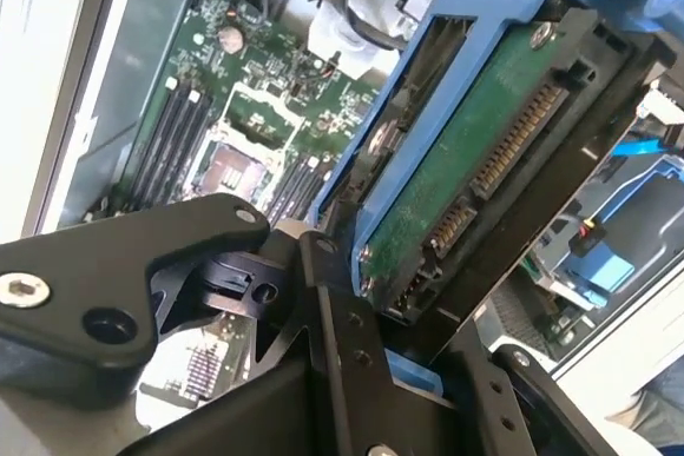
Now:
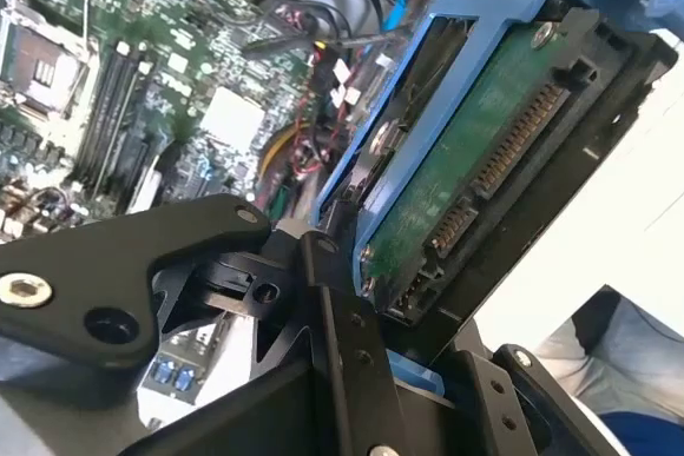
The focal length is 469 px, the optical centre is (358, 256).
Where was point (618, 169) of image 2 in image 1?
out of view
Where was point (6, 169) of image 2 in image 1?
hidden
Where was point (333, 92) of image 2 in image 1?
hidden
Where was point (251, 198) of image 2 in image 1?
hidden
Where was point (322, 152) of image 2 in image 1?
hidden
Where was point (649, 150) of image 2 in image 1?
out of view
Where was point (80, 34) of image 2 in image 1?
[271, 147]
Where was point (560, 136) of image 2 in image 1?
moved
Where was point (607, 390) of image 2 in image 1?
[663, 424]
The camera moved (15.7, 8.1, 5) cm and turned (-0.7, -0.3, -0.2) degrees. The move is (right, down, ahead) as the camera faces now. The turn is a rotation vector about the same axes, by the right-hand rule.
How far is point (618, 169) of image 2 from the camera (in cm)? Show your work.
Match in image 1: out of view, so can't triangulate
Depth ≈ 49.8 cm
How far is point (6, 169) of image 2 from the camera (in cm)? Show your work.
Match in image 1: hidden, so can't triangulate
Depth ≈ 45.9 cm
